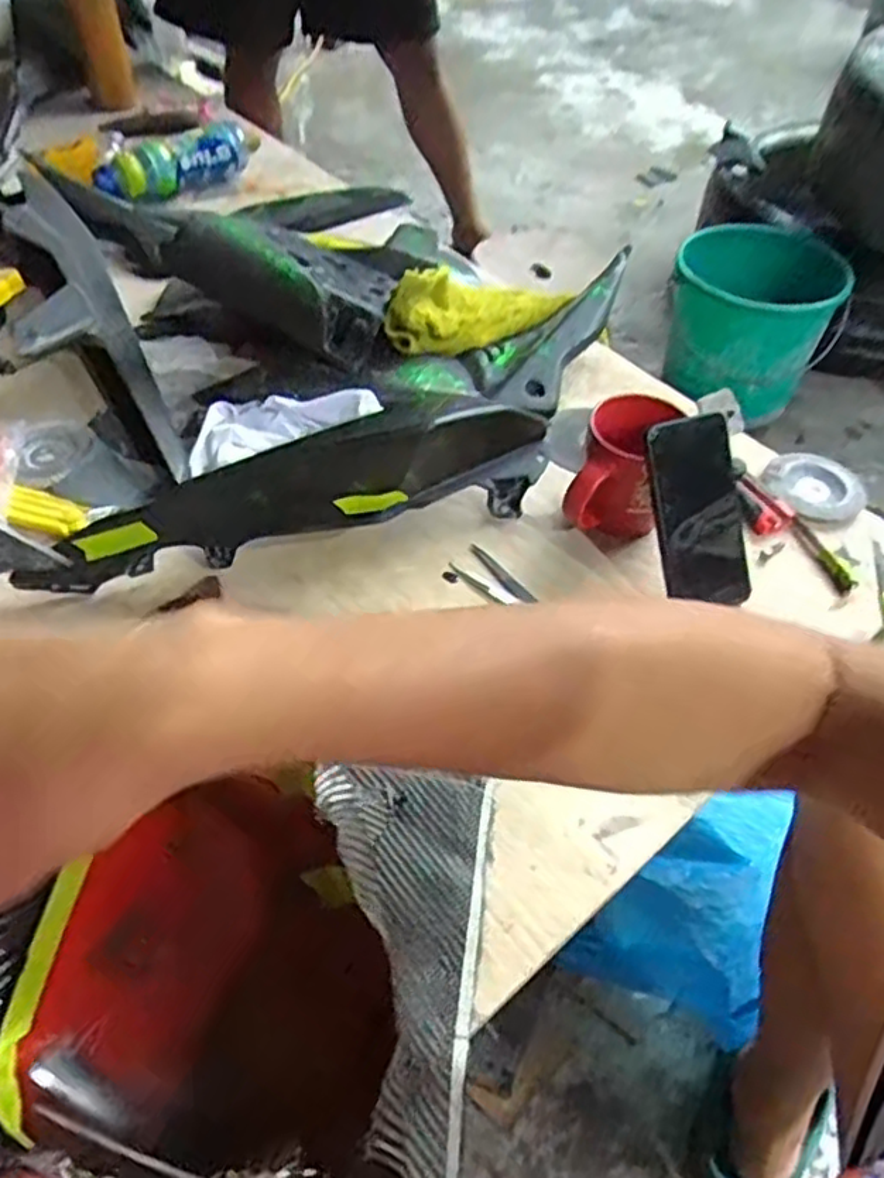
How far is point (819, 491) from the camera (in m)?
0.781
